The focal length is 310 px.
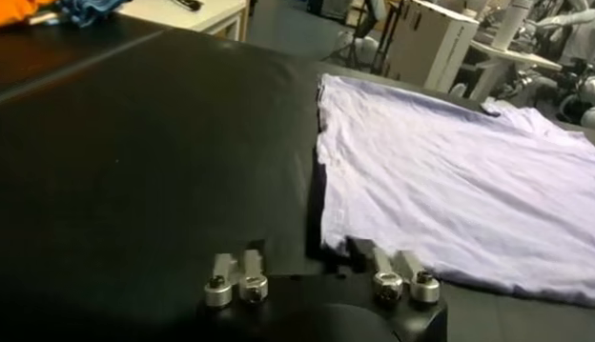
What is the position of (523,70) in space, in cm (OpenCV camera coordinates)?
(147.0, -64.9, 200.5)

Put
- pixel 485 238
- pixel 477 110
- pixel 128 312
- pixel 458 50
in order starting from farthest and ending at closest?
pixel 458 50 → pixel 477 110 → pixel 485 238 → pixel 128 312

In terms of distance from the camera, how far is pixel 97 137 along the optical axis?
29.1 centimetres

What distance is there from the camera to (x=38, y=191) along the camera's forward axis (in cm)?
22.5

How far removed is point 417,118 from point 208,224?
0.381 meters

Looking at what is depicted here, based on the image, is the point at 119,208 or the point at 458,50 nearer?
the point at 119,208

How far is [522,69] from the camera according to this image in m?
2.013

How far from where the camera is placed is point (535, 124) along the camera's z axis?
0.589 meters

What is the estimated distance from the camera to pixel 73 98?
0.338 meters

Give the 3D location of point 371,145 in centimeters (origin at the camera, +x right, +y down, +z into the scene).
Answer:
(9.0, -3.1, 38.3)

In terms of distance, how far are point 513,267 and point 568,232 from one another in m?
0.116

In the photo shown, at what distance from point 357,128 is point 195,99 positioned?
0.211 m

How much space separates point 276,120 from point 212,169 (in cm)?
13.6

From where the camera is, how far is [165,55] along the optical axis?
1.628 feet

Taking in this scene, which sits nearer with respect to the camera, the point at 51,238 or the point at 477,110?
the point at 51,238

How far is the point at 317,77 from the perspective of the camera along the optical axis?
1.826 ft

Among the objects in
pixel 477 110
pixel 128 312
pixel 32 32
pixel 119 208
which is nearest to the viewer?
pixel 128 312

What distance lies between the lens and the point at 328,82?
1.706 ft

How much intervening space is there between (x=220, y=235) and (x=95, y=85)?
0.916 feet

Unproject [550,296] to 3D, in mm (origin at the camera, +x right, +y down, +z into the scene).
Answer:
(195, 97, 238)

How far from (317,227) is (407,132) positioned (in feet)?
0.823

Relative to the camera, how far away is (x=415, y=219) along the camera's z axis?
0.277 m

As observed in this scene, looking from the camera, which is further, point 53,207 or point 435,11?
point 435,11
